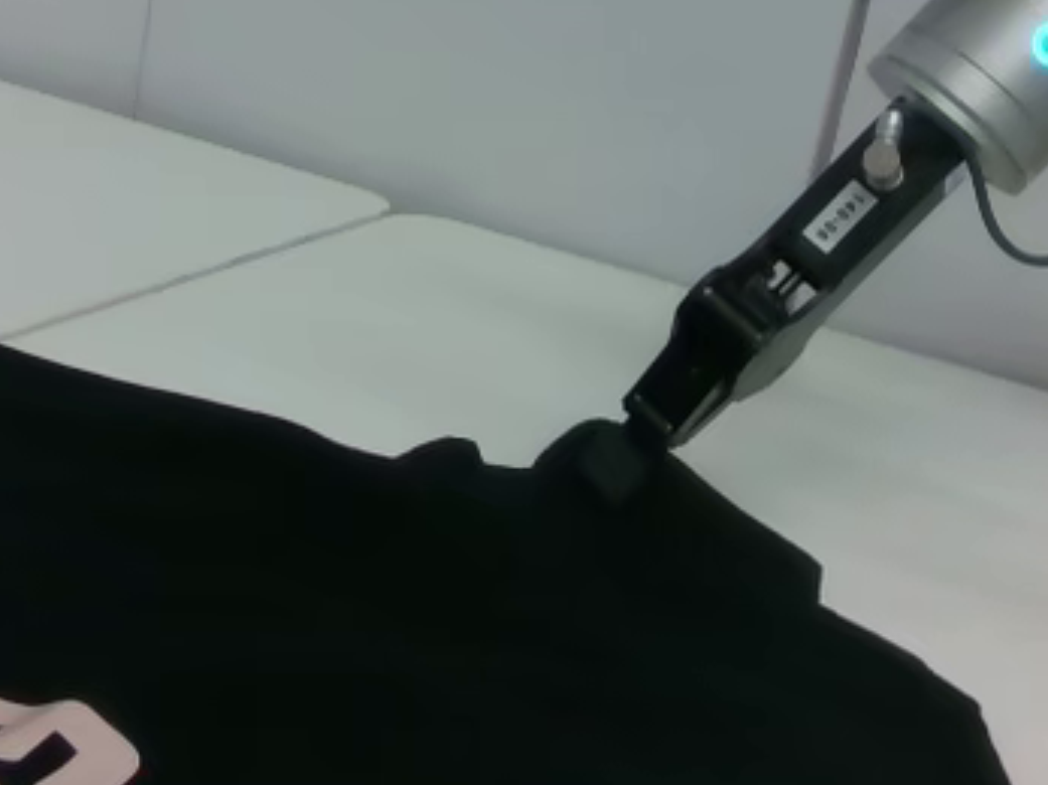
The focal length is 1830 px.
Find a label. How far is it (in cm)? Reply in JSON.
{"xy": [853, 203], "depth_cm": 53.0}
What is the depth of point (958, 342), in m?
0.827
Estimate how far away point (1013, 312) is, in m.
0.814
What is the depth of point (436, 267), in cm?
83.9
